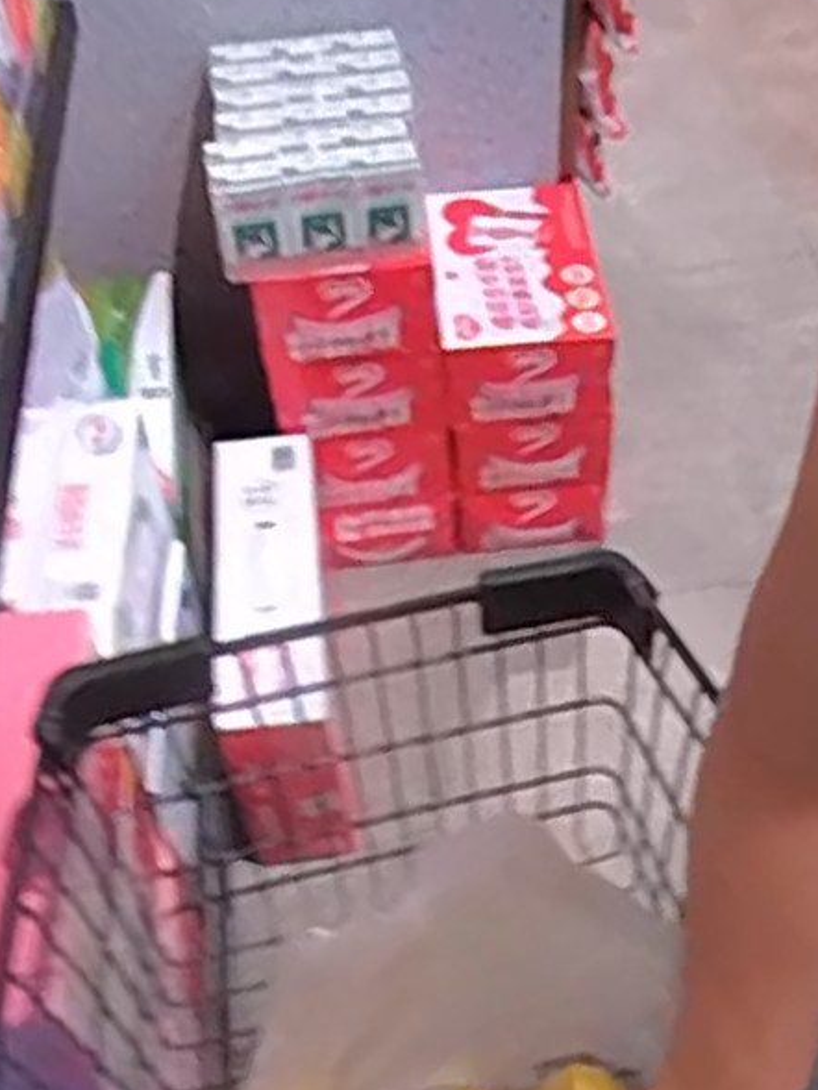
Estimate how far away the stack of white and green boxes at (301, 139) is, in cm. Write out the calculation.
Edges: (318, 33), (318, 261)
True size ≈ 23.6 cm
Apparent size = 261 - 33 = 228 px
Focal length ≈ 1340 px
Distance from the camera = focal length * true size / apparent size = 1340 * 23.6 / 228 = 138.7 cm
